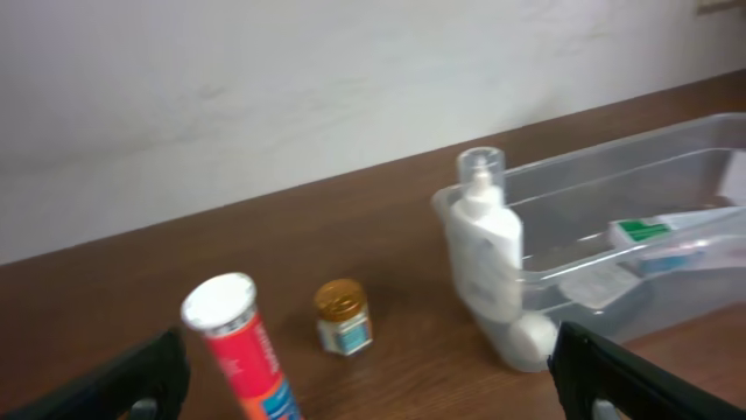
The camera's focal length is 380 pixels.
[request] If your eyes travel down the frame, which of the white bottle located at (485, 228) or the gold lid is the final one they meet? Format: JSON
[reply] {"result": "the gold lid"}
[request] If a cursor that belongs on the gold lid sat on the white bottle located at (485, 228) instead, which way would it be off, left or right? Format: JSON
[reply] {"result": "right"}
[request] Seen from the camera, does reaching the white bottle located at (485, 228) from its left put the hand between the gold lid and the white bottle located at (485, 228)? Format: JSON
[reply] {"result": "yes"}
